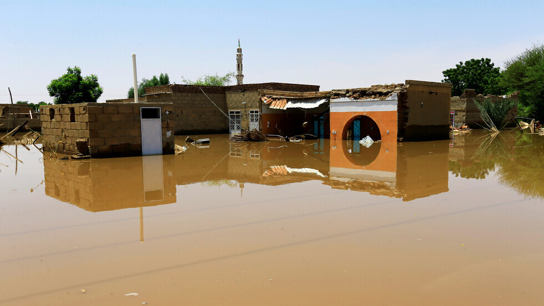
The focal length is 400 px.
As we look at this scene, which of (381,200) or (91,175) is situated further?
(91,175)

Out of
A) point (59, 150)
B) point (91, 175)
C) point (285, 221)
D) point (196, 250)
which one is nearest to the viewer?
point (196, 250)

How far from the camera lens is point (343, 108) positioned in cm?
2359

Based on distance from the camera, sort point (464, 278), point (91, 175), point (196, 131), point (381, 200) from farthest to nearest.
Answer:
point (196, 131) → point (91, 175) → point (381, 200) → point (464, 278)

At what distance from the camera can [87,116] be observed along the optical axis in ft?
48.7

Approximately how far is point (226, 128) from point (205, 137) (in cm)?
472

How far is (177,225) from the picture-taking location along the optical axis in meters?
6.20

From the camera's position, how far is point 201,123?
31609 mm

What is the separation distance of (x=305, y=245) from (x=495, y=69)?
60.6 meters

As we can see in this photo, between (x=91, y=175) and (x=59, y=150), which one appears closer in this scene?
(x=91, y=175)

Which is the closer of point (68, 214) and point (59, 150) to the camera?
point (68, 214)

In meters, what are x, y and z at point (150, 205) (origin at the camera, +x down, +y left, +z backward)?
(1.00, 2.30, -7.60)

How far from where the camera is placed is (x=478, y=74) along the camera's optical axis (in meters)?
56.5

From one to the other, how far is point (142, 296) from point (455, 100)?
35846 mm

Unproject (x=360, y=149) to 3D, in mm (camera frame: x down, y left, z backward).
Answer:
(-154, -4093, -18531)

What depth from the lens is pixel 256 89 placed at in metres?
30.2

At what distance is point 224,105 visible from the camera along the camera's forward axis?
32875 mm

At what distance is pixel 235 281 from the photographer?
4105mm

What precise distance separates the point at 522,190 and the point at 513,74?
134ft

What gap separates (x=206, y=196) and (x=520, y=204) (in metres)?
6.01

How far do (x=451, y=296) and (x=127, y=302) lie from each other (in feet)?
9.86

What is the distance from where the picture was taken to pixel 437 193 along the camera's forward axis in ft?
27.5

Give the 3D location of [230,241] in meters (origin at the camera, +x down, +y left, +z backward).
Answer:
(1.18, 0.56, -5.37)
